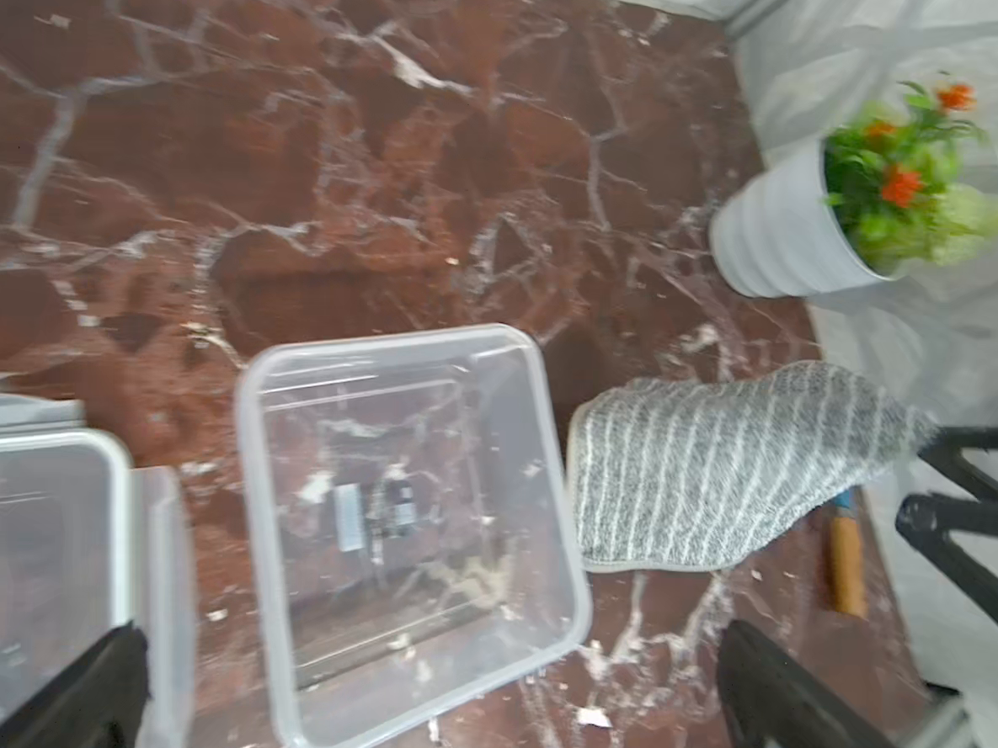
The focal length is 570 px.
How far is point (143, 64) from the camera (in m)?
0.342
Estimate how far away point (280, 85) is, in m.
0.382
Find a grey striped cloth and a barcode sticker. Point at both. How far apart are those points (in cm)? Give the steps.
Grey striped cloth: pixel (699, 467), depth ~ 36.0 cm
Barcode sticker: pixel (350, 516), depth ~ 34.1 cm
Gap across the image ~ 22.0 cm
Depth gap = 36.0 - 34.1 = 1.9 cm
Straight-line distance = sqrt(gap across the image**2 + depth gap**2) = sqrt(22.0**2 + 1.9**2) = 22.1 cm
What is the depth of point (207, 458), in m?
0.312
